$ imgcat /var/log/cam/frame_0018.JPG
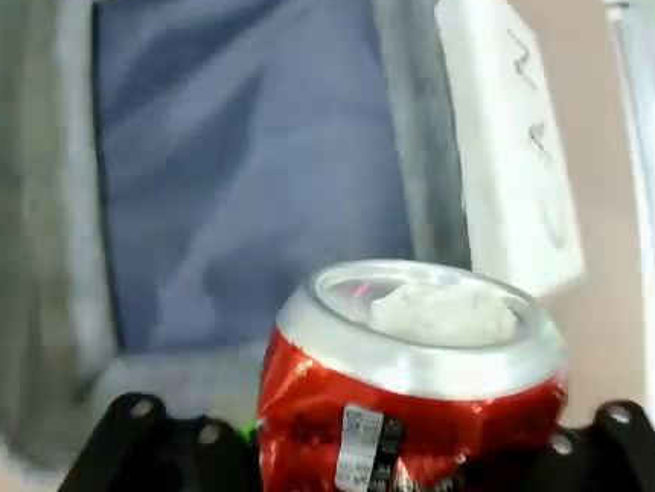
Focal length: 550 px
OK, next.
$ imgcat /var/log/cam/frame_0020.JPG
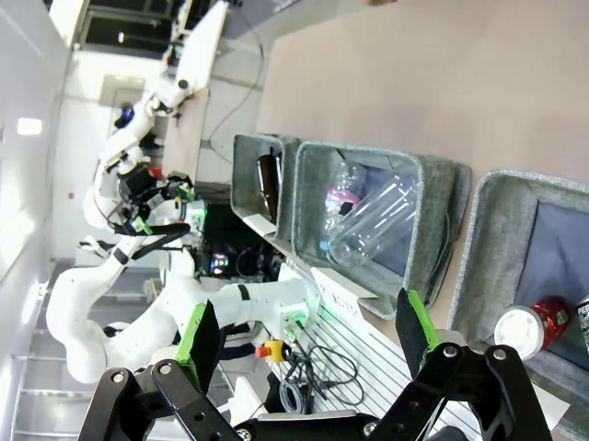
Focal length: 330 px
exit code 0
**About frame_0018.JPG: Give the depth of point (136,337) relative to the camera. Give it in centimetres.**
About 28.7 cm.

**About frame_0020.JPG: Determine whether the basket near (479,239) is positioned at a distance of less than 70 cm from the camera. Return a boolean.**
True

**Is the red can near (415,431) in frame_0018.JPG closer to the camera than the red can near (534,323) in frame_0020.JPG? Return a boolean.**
True

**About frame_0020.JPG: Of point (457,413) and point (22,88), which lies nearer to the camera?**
Point (457,413).

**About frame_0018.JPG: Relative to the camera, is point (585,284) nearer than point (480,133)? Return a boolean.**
False

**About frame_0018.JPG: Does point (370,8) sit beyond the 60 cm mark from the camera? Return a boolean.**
False

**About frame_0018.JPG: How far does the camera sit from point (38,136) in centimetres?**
About 25.8 cm.

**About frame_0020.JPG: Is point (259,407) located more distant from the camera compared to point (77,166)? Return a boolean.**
False

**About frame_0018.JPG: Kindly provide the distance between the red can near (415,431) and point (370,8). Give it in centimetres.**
About 25.7 cm.

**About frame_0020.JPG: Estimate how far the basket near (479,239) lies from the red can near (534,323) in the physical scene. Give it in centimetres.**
About 12.1 cm.

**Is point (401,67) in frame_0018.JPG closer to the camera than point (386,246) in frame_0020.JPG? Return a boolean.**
True

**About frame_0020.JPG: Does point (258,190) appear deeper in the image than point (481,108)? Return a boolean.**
True

